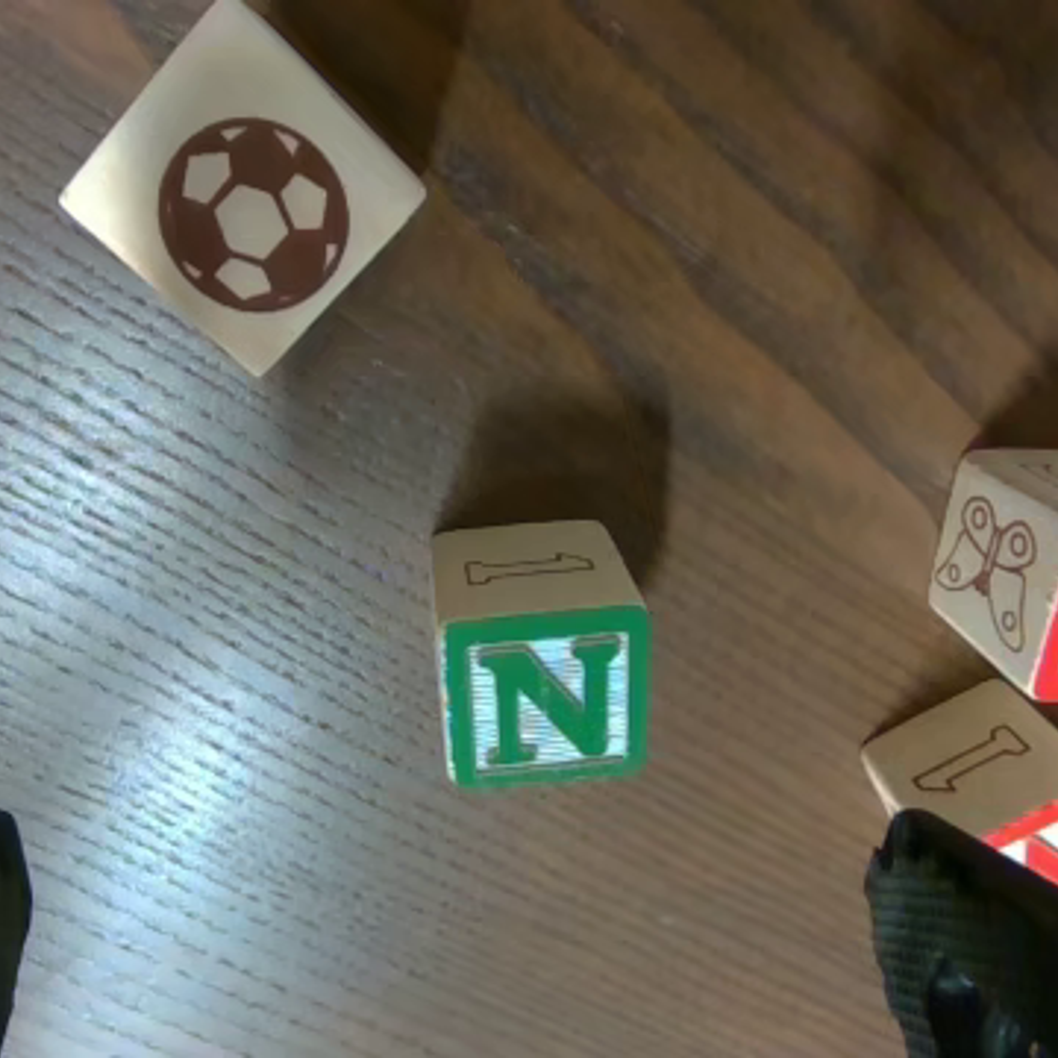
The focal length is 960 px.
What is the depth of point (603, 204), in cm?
14.0
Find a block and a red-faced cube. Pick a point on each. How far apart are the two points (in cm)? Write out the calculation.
Block: pixel (242, 189), depth: about 10.7 cm
Red-faced cube: pixel (974, 762), depth: about 16.4 cm
Difference across the image: about 13.9 cm
Depth difference = 16.4 - 10.7 = 5.7 cm
Distance = sqrt(difference across the image^2 + depth difference^2) = sqrt(13.9^2 + 5.7^2) = 15.0 cm
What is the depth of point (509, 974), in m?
0.200
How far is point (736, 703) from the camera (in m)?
0.176
